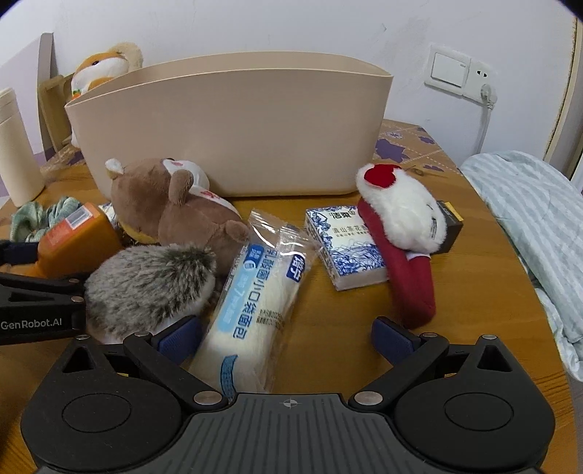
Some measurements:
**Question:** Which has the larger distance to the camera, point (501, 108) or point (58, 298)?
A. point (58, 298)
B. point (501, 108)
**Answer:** B

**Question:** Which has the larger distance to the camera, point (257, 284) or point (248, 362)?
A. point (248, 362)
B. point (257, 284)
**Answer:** B

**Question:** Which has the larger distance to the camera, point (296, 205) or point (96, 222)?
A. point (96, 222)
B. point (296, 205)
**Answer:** B

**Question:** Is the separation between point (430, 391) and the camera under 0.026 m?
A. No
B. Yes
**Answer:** A

